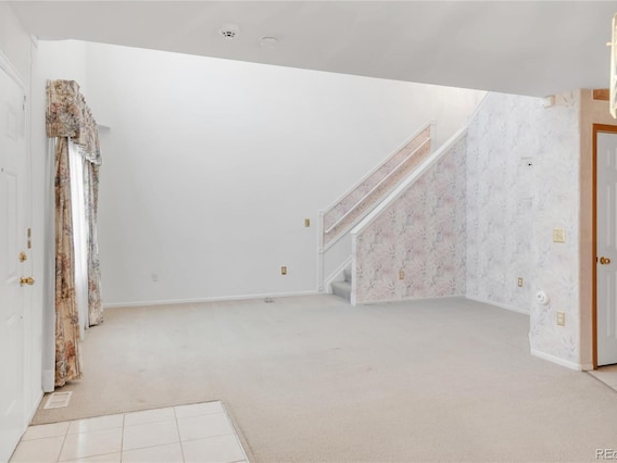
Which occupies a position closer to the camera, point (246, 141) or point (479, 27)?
point (479, 27)

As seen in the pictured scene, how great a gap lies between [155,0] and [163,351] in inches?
127

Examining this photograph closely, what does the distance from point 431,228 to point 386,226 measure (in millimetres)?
807

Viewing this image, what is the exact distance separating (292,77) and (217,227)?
2652 mm

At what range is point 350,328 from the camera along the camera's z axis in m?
5.39

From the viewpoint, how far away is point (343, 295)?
7154 millimetres

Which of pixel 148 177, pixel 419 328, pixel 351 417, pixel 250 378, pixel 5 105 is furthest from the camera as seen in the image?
pixel 148 177

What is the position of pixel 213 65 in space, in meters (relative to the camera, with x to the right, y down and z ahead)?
(-1.41, -2.46, 7.02)

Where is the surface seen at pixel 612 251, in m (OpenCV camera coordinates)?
(2.64, 0.17, 4.03)

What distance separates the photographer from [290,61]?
10.9 ft

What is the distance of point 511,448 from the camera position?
8.52 feet

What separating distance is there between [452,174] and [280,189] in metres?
2.71

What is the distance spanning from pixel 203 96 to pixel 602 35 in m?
5.42

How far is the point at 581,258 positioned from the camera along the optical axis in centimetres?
393

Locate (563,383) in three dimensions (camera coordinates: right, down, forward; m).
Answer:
(1.98, 1.18, 3.61)

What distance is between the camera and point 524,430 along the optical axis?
2803 mm

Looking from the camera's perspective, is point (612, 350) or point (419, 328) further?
point (419, 328)

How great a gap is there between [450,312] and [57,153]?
4922 millimetres

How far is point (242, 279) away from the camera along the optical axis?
724 centimetres

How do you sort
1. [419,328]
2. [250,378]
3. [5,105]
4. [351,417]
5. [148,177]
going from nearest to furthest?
[5,105], [351,417], [250,378], [419,328], [148,177]

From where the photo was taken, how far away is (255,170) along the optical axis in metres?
7.26

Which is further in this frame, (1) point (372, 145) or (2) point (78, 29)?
(1) point (372, 145)

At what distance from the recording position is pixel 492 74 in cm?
355
